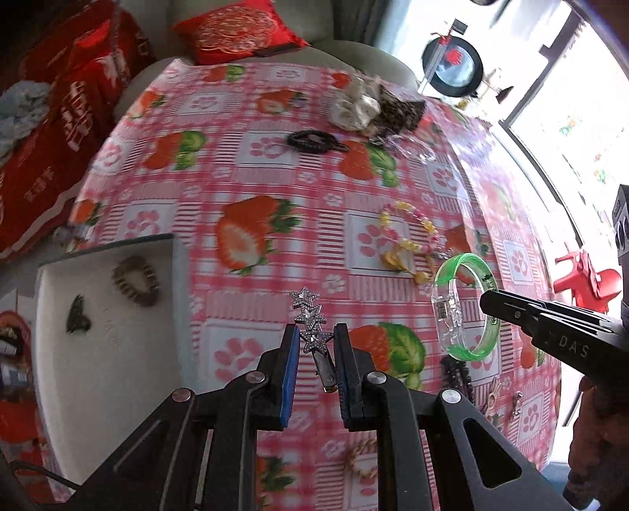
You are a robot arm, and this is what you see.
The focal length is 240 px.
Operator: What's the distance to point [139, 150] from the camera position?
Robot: 24.8 cm
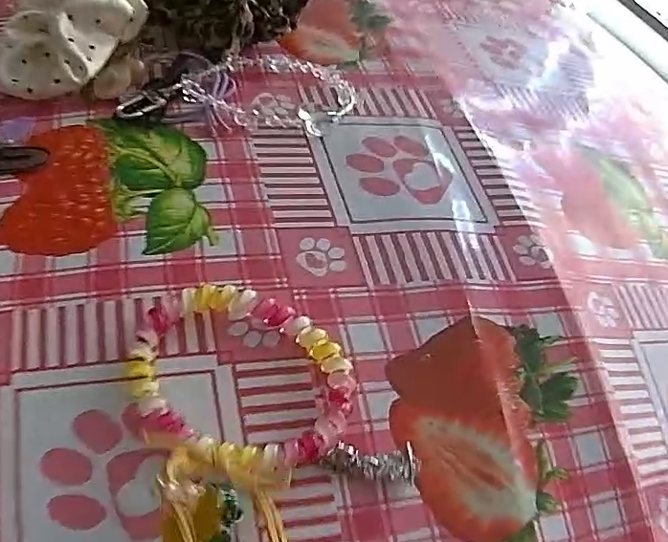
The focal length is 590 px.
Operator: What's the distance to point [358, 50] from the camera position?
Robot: 32.6 cm
